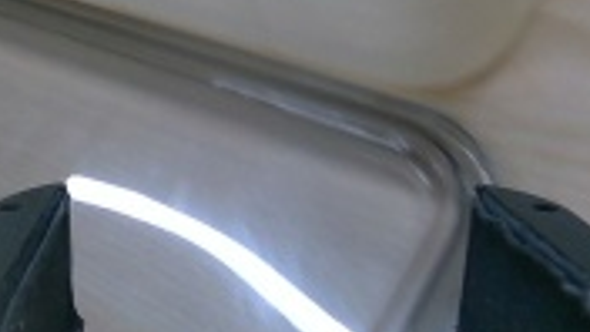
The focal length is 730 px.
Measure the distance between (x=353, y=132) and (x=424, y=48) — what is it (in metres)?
0.028

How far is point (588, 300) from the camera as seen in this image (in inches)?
3.08

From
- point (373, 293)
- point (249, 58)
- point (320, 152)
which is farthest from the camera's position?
point (249, 58)

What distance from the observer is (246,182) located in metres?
0.187

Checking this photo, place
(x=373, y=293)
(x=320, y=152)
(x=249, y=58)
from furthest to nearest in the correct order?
(x=249, y=58) → (x=320, y=152) → (x=373, y=293)

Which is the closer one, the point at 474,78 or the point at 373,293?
the point at 373,293

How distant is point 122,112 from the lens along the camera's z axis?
0.684 ft

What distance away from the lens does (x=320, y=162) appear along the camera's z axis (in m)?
0.186

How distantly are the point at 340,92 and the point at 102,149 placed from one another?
68mm

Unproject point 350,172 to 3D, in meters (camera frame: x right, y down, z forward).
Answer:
(0.013, 0.002, 0.183)

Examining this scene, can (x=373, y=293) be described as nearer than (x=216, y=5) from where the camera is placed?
Yes

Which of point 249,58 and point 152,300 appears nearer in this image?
point 152,300

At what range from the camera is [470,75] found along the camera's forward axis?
187mm

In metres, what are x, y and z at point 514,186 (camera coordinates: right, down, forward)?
(0.050, 0.005, 0.174)

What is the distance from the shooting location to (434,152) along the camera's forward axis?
0.182 m

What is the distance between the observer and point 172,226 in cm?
18.4

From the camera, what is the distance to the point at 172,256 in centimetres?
18.0

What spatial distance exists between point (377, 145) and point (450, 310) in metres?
0.046

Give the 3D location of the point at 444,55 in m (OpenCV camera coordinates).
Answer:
(0.034, -0.026, 0.177)

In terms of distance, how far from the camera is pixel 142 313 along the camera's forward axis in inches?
6.81

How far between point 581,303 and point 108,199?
0.457 feet

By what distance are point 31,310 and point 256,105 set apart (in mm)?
129
